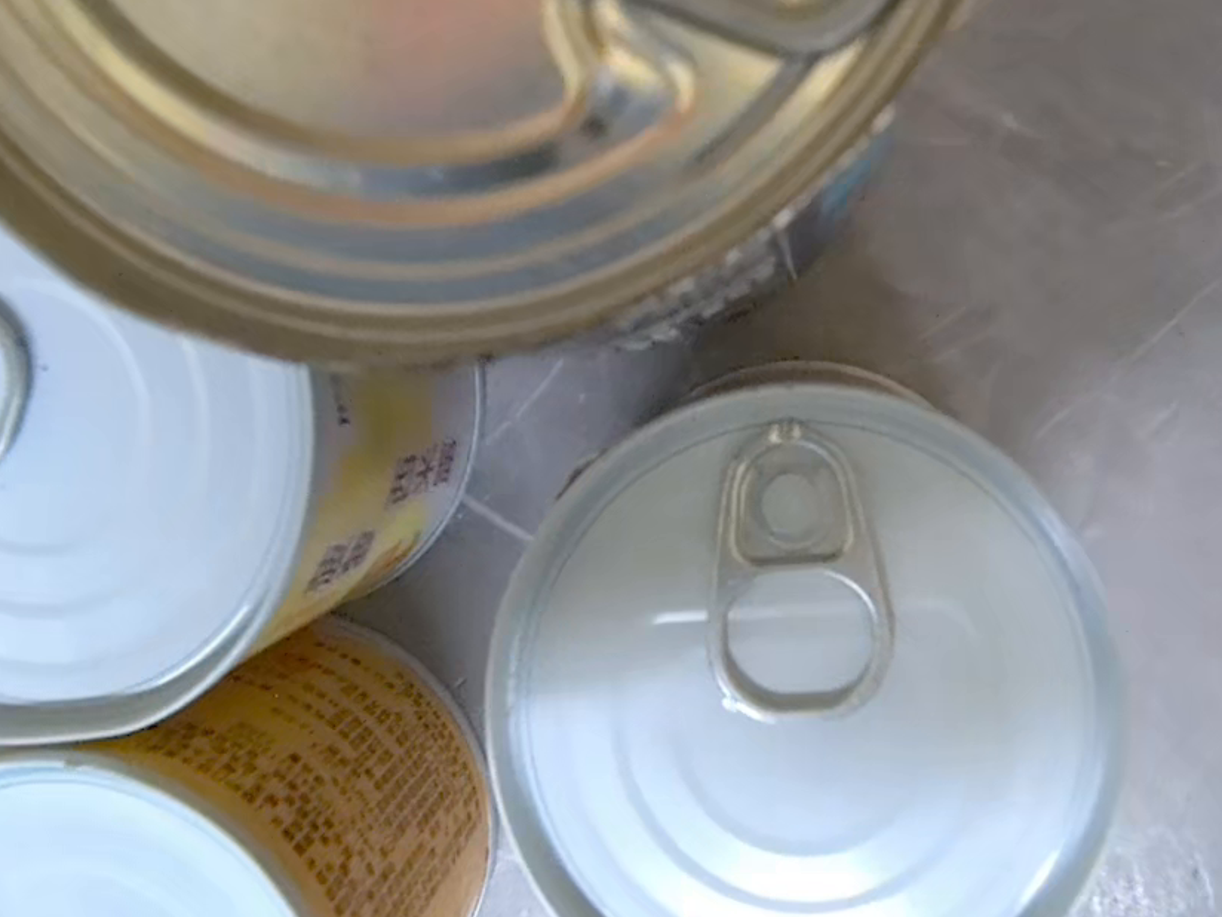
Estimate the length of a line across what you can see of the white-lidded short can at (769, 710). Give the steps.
True size ≈ 7.7 cm
Edges: (487, 710), (1121, 710)
Size in the image = 1121 - 487 = 634 px
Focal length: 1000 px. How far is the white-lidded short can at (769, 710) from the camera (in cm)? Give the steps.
Depth = focal length * true size / size in the image = 1000 * 7.7 / 634 = 12.1 cm
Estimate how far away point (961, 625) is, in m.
0.120
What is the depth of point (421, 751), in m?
0.170
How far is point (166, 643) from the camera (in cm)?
12.6
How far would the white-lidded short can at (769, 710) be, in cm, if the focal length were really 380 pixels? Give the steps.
Depth = focal length * true size / size in the image = 380 * 7.7 / 634 = 4.6 cm
